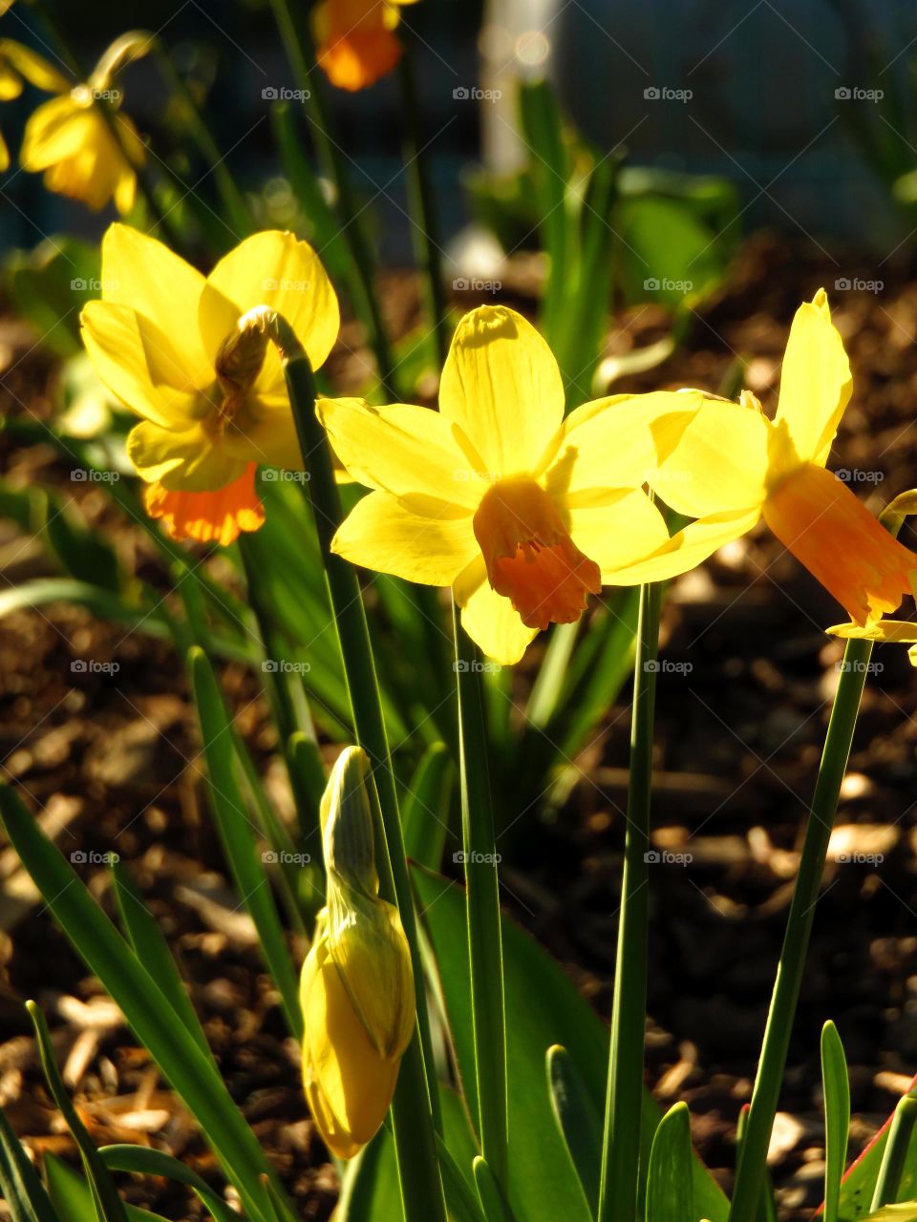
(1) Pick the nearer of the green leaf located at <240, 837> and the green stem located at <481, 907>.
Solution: green stem
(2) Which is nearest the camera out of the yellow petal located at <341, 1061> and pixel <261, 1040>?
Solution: yellow petal located at <341, 1061>
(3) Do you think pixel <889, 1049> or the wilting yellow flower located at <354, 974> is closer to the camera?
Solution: wilting yellow flower located at <354, 974>
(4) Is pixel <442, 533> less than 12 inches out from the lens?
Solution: no
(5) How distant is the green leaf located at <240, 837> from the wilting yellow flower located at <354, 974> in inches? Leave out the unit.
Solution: 6
